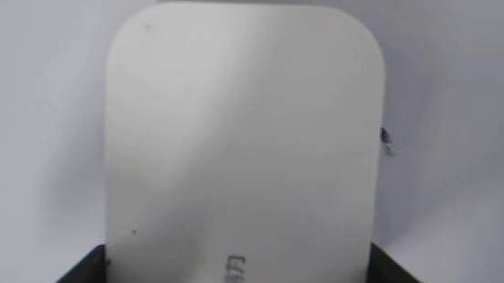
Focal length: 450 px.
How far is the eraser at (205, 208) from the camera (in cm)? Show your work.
Physical span ≈ 6.0 cm
Endpoints: (106, 207), (374, 210)
Apparent span = √((374 − 106)² + (210 − 207)²) = 268 px
Distance = focal length × physical span / apparent span = 450 × 6.0 / 268 = 10.1 cm
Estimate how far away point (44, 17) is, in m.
0.131
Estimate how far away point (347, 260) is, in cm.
10.1
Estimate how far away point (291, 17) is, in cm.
9.5
